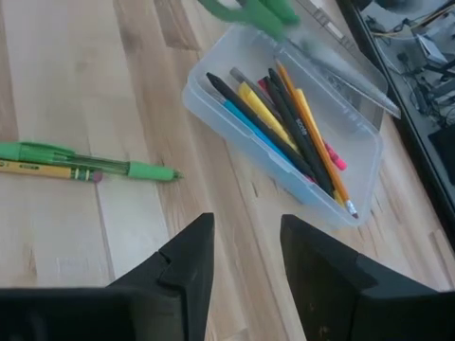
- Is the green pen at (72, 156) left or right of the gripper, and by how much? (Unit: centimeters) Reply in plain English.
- The left/right displacement of the green pen at (72, 156) relative to the tool tip is 11.3 cm left.
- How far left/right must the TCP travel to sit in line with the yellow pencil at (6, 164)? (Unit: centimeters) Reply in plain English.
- Compared with the fingertips, the yellow pencil at (6, 164) sits off to the side by 14.5 cm left.
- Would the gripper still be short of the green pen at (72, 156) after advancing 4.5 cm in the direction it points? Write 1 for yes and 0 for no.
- 1
